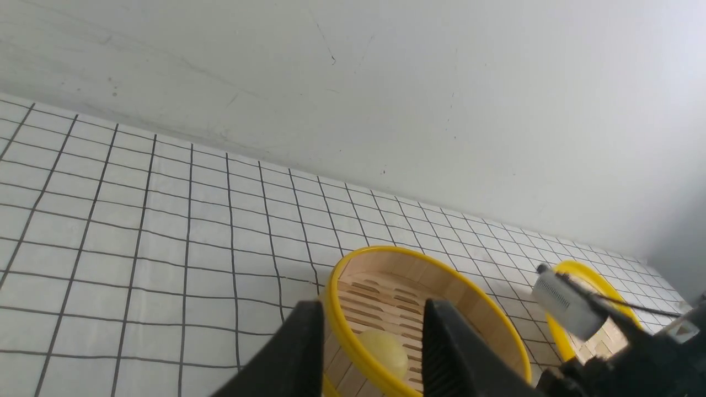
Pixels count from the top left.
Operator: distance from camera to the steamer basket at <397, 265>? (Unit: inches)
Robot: About 21 inches.
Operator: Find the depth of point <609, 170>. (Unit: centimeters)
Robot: Close to 88 centimeters.
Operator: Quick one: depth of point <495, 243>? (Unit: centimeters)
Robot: Roughly 77 centimeters.
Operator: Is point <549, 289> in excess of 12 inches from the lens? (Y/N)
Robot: Y
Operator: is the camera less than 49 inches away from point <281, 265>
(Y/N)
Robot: Y
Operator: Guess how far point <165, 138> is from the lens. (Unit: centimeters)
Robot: Its depth is about 60 centimeters.
